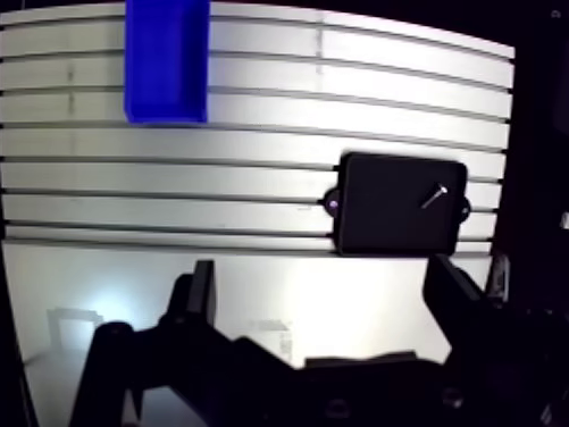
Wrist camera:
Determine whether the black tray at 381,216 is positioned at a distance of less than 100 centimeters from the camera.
Yes.
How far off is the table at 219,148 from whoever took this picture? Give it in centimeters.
59.1 centimeters.
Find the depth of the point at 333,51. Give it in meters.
0.576 meters.
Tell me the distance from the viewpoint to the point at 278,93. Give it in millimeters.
584 millimeters.
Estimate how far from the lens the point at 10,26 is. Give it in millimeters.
500 millimeters.
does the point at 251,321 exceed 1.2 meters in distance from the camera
No.
